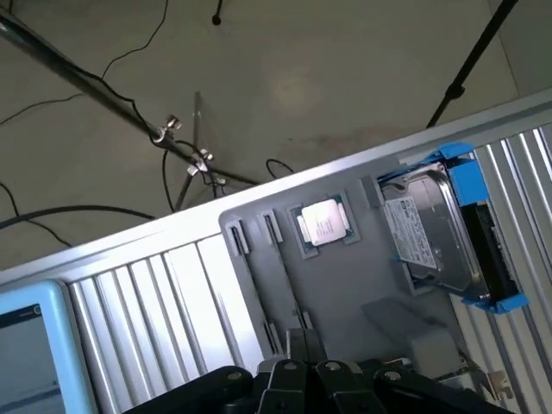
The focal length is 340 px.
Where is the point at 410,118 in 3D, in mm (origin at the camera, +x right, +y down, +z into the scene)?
(511, -348, 1272)

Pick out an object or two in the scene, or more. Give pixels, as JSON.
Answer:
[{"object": "cable-strewn floor", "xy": [285, 85]}]

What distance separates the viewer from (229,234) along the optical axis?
0.345 meters

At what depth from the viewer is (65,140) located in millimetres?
1240

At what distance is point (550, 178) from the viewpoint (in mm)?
383

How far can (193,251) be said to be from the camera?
1.225 ft

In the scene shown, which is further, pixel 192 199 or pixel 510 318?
pixel 192 199

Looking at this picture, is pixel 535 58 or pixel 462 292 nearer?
pixel 462 292

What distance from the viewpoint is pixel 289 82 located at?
127.5 cm

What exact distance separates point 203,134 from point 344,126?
523 mm

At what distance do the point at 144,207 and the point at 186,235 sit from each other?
0.931 metres

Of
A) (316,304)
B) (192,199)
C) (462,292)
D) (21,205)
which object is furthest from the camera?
(21,205)

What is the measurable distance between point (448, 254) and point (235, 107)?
1.134m

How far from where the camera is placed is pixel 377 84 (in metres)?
1.281

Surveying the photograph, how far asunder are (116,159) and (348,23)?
3.339ft

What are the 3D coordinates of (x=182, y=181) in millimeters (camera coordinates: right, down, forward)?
(-336, -106, 1227)

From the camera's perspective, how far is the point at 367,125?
1.268 m

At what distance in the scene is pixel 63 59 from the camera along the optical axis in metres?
0.297
